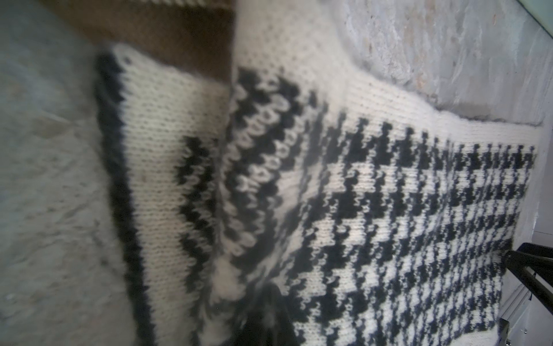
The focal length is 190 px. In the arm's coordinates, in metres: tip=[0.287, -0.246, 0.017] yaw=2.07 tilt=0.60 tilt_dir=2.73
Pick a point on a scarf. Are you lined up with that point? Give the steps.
Scarf: at (389, 209)
Where the gripper would land if lowered vertically: (270, 284)
Gap right in the image ≈ 0.080 m
Gap up in the image ≈ 0.027 m
Image right, in the arm's axes = (cos(yaw), sin(yaw)) = (cos(2.07), sin(2.07)) = (-0.479, 0.878)
Image up, in the arm's axes = (-sin(yaw), cos(yaw)) = (-0.878, -0.479)
Move = gap right * image right + gap up * image up = 0.080 * (-0.479, 0.878) + 0.027 * (-0.878, -0.479) = (-0.062, 0.057) m
Target = tip + move = (0.287, -0.246) + (-0.062, 0.057) = (0.225, -0.189) m
Length of the move = sqrt((-0.062)^2 + 0.057^2) = 0.084 m
Lined up (within 0.02 m)? 0.084 >= 0.02, so no
